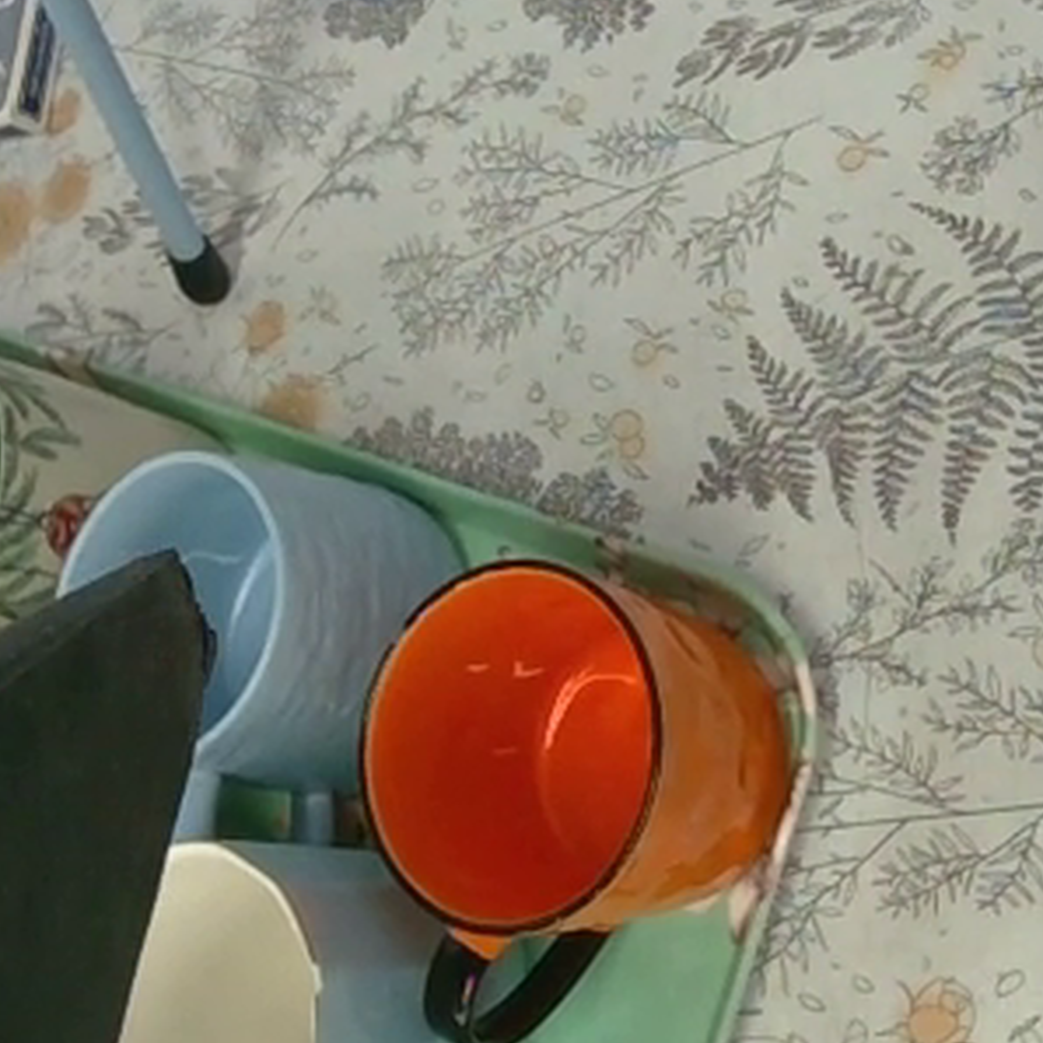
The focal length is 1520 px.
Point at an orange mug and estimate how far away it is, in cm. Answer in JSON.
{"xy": [575, 733], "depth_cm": 44.3}
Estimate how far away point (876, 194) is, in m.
0.456
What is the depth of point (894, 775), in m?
0.410
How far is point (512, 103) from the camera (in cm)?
53.4
